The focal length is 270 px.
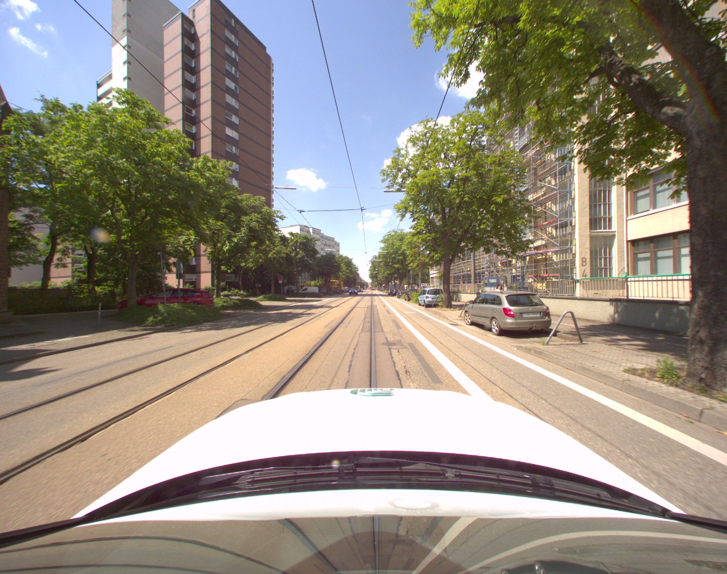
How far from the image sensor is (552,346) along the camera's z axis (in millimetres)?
6841

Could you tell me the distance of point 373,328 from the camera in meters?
10.3

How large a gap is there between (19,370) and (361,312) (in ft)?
45.4

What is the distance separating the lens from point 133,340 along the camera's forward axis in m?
9.18

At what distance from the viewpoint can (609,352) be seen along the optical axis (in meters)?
6.04

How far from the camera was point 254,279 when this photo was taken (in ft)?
142

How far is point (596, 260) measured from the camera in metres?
19.3

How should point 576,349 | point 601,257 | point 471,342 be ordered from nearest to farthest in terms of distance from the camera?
point 576,349 → point 471,342 → point 601,257

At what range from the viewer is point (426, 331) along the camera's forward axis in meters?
9.56

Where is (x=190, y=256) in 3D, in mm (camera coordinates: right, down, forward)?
(-17562, -2845, 26784)

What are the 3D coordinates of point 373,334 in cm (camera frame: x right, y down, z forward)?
(15, 163, 910)

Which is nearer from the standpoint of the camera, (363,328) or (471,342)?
(471,342)

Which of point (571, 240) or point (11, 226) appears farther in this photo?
point (571, 240)

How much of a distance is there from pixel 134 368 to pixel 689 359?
9414 millimetres

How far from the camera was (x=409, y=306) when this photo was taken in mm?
23282

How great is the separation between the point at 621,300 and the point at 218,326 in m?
15.6

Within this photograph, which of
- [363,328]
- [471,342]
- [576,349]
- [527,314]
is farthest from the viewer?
[363,328]

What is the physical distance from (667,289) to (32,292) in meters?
40.7

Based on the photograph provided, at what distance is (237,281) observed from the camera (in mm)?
47340

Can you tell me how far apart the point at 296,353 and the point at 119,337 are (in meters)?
7.43

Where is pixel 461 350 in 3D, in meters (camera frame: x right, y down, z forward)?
(2.29, 1.58, 6.70)

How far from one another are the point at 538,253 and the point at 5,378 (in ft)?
91.8

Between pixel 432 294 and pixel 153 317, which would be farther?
pixel 432 294
